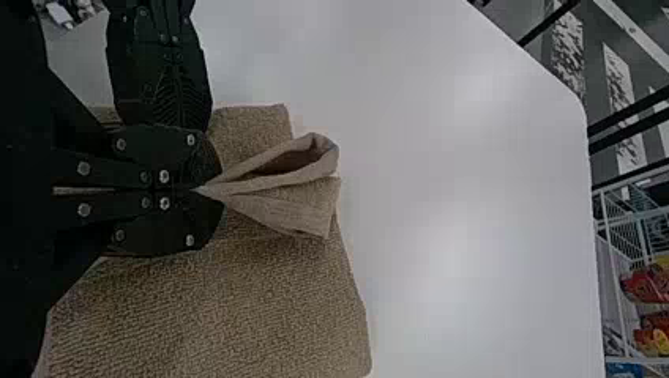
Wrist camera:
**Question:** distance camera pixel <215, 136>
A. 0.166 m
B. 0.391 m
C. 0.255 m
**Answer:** C

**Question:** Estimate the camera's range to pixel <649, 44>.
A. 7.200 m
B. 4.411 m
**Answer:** B

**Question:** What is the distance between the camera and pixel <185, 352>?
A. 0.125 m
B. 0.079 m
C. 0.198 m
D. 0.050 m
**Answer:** C

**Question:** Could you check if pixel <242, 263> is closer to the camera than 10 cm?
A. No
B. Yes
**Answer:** A

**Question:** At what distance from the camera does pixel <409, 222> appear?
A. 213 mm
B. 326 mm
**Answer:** B

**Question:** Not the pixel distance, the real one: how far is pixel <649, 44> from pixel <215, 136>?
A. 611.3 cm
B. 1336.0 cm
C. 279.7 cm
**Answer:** A

